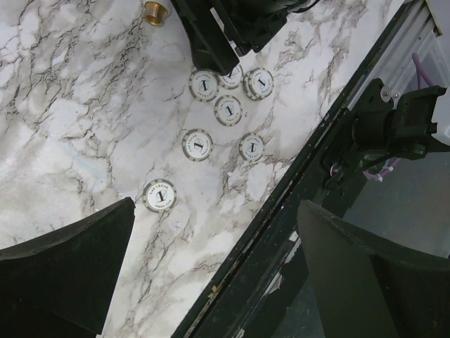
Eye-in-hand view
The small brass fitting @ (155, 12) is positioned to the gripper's left.
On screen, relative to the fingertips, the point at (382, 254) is lower.
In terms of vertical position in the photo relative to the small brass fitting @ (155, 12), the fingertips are further down.
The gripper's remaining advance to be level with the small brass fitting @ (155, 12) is 23cm.
